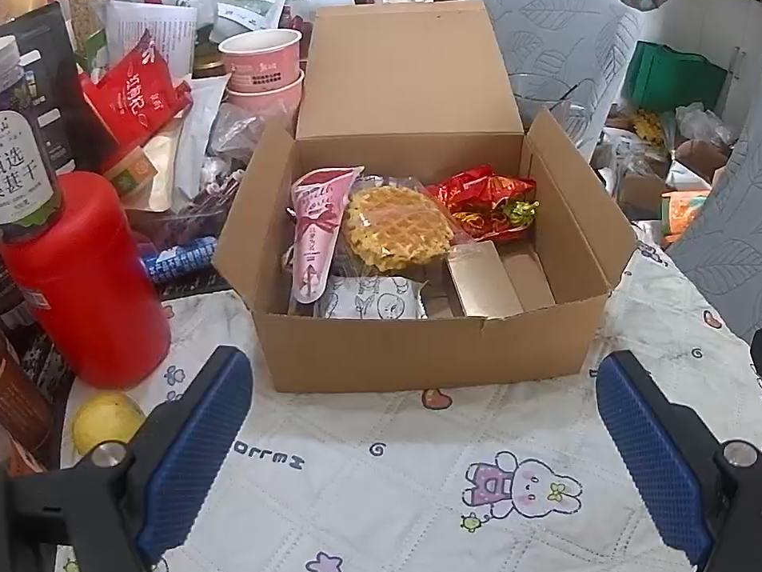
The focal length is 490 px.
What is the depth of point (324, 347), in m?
0.301
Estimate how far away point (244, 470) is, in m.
0.282
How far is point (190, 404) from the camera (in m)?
0.088
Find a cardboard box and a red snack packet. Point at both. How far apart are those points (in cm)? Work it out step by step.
Cardboard box: at (405, 85), depth ≈ 51.9 cm
Red snack packet: at (494, 207), depth ≈ 45.7 cm
Offset in the image plane ≈ 15.9 cm
Depth offset = 51.9 - 45.7 = 6.2 cm
Straight-line distance = √(offset in the image plane² + depth offset²) = √(15.9² + 6.2²) = 17.1 cm
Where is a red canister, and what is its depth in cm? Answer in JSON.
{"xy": [81, 276], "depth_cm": 26.4}
